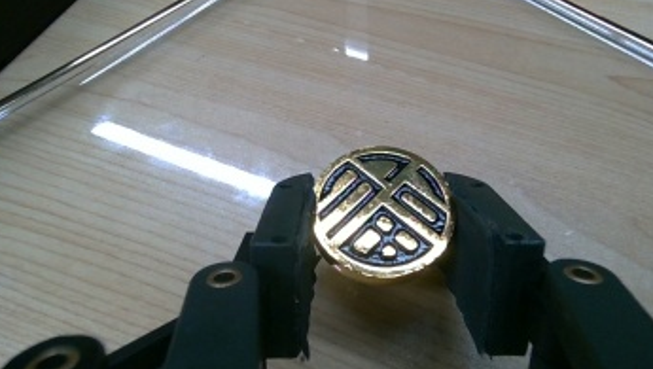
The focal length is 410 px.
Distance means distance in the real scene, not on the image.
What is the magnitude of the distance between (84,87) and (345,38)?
10.1 centimetres

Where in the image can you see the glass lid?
(178,158)

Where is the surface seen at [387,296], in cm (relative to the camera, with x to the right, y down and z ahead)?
(1.7, 3.0, 11.2)

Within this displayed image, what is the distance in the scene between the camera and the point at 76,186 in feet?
0.446

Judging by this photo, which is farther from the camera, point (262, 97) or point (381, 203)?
point (262, 97)

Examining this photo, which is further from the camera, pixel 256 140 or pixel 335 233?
pixel 256 140

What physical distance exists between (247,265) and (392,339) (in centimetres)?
5.5

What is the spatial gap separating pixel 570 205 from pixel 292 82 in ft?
0.332

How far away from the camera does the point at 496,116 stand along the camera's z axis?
0.138 metres

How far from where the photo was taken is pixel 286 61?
0.157 m

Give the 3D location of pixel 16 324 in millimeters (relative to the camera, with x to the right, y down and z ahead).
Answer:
(-85, 38, 116)

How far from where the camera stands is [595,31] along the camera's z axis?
154 millimetres

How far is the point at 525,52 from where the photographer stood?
0.496ft

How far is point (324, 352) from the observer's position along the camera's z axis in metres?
0.106

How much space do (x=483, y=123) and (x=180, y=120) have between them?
10.5 cm

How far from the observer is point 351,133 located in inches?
5.46

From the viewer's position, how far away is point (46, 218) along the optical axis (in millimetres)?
131

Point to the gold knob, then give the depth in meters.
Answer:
[383, 212], 0.086 meters

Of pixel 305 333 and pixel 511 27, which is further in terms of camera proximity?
pixel 511 27
